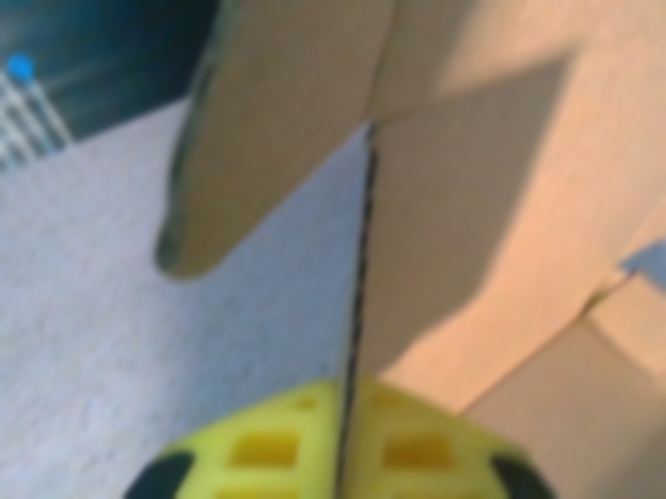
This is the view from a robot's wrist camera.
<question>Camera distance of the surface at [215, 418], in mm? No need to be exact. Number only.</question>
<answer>277</answer>
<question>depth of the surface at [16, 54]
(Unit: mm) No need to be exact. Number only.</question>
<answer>389</answer>
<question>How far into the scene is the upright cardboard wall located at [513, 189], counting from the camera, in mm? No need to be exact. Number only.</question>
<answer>90</answer>
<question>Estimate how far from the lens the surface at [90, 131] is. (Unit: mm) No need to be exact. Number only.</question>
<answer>464</answer>
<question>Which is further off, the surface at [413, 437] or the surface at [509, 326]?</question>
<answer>surface at [509, 326]</answer>
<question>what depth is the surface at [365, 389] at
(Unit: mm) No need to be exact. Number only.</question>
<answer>84</answer>
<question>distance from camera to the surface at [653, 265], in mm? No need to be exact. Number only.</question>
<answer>316</answer>
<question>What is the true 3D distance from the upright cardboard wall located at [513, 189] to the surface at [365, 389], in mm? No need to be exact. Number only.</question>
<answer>47</answer>
